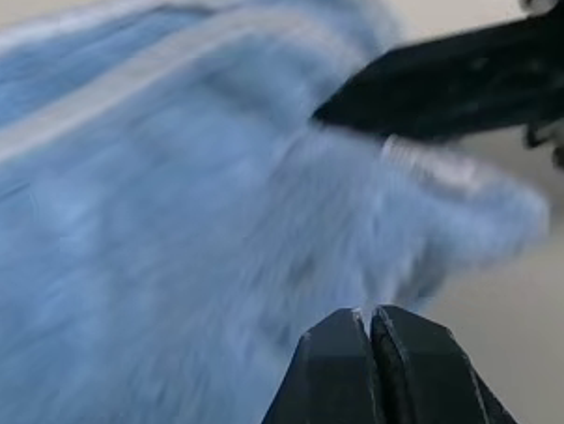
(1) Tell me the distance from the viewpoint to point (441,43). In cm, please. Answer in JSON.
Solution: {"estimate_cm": 19.3}
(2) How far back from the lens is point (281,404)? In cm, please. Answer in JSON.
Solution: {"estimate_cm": 7.2}
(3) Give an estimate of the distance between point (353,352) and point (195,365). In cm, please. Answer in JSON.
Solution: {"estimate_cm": 7.3}
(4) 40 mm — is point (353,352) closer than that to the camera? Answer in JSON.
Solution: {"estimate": false}
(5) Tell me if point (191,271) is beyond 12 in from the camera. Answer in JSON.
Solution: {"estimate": false}
